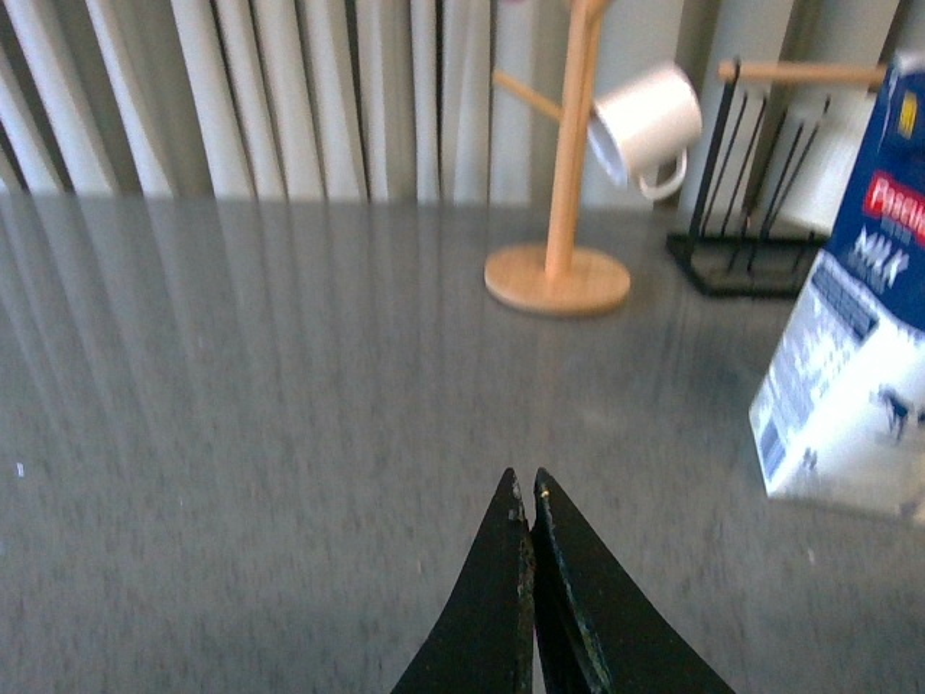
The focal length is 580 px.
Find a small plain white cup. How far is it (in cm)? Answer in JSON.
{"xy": [648, 122], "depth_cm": 42.2}
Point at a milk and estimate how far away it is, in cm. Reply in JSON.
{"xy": [852, 360], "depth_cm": 25.2}
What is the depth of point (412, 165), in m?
0.708
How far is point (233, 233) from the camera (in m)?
0.614
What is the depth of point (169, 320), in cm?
44.6
